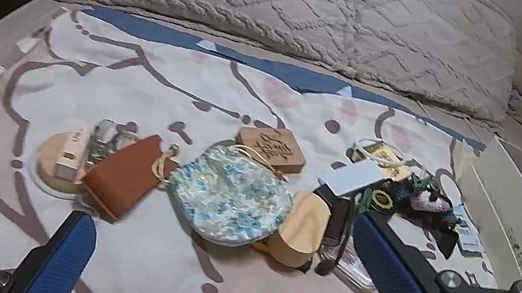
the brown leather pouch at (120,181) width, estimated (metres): 0.044
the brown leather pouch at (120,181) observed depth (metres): 0.245
